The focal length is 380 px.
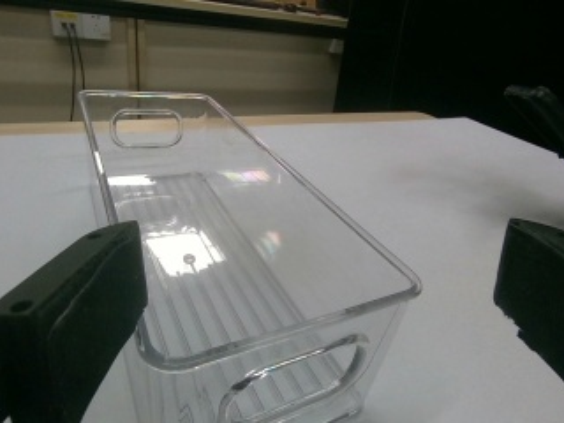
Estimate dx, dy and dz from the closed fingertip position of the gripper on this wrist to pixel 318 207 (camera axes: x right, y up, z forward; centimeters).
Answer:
(0.8, 1.0, 7.6)

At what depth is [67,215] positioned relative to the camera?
0.911 feet

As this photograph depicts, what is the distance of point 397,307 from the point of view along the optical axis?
13.3 cm

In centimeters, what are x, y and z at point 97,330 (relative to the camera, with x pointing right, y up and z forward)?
(-3.5, -2.3, 7.3)

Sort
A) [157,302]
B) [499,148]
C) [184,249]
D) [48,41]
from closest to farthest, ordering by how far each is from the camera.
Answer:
1. [157,302]
2. [184,249]
3. [499,148]
4. [48,41]

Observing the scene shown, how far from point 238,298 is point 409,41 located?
149.8 cm

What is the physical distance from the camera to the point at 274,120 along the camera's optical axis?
600mm

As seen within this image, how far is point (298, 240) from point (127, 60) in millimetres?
1454

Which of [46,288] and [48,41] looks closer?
[46,288]

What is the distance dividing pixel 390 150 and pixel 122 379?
16.51 inches

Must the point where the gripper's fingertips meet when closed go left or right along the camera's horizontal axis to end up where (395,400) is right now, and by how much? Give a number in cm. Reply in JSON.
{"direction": "right", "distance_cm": 4.5}

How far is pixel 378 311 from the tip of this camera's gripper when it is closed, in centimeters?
3.8

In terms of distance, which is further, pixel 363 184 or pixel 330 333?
pixel 363 184

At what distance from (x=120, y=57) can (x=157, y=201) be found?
1.319m

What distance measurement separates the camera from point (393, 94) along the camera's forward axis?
5.188 ft

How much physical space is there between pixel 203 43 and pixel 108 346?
5.436 ft

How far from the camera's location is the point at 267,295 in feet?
0.766

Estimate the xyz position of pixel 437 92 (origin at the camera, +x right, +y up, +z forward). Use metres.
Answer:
(0.562, 0.429, 1.370)

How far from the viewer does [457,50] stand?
4.155ft

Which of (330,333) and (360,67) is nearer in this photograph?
(330,333)

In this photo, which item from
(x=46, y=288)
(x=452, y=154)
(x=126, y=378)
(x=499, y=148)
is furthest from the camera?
(x=499, y=148)

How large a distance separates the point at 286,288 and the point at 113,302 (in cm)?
16.6

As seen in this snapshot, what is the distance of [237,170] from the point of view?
28.0 cm

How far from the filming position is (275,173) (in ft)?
0.737

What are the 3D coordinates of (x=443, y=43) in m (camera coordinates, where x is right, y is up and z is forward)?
(0.559, 0.583, 1.314)

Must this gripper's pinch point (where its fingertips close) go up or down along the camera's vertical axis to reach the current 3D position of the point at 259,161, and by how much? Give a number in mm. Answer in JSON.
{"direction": "up", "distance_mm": 39}

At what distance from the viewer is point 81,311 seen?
0.221 feet
